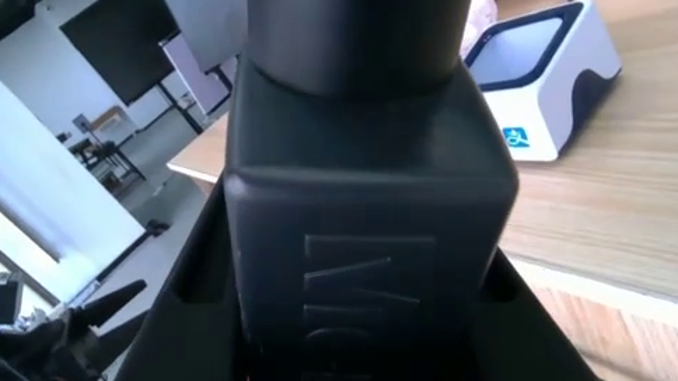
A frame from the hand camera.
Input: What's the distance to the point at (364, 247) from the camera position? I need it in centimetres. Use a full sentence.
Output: The point at (364, 247) has a depth from the camera of 6.1 centimetres.
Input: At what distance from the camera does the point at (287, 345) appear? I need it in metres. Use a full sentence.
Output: The point at (287, 345) has a depth from the camera of 0.074 metres.
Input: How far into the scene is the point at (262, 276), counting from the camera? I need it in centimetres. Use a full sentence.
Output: The point at (262, 276) lies at roughly 6.4 centimetres from the camera.
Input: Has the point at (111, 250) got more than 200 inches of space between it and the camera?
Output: nope
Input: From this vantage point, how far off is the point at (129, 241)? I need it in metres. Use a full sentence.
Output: From where the picture was taken, the point at (129, 241) is about 3.995 metres away.
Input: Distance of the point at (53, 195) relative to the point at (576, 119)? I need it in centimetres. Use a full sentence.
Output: The estimated distance from the point at (53, 195) to the point at (576, 119) is 409.4 centimetres.
